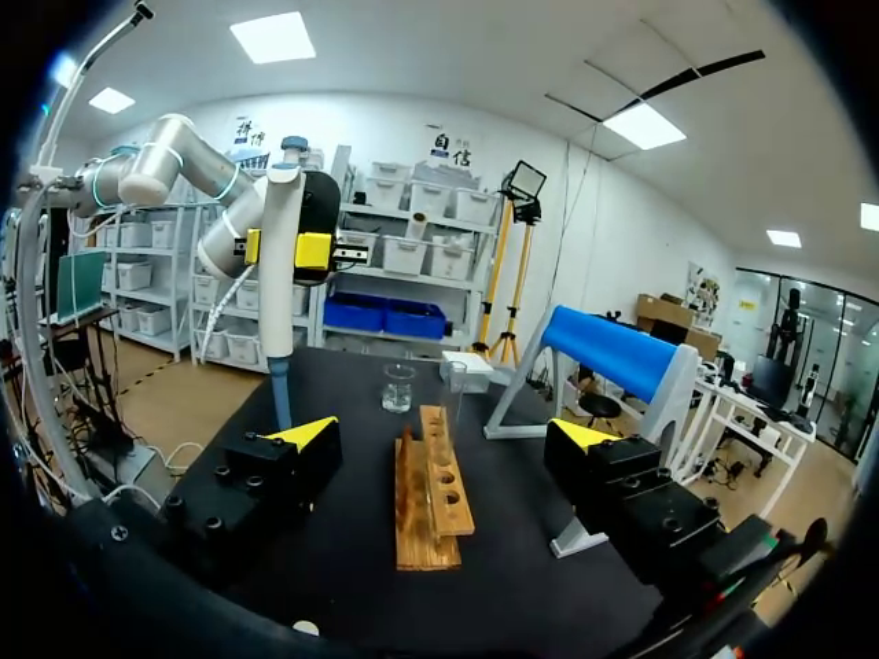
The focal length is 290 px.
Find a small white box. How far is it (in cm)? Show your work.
Location: (429, 198)
Opposite edges: (412, 198), (446, 205)
Size in pixels = √((446 − 412)² + (205 − 198)²) = 35 px
Physical size ≈ 24.0 cm
Depth = focal length × physical size ÷ size in pixels = 290 × 24.0 ÷ 35 = 198.9 cm
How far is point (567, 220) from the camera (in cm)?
259.5
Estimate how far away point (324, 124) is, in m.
2.023
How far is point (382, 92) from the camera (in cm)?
203.2
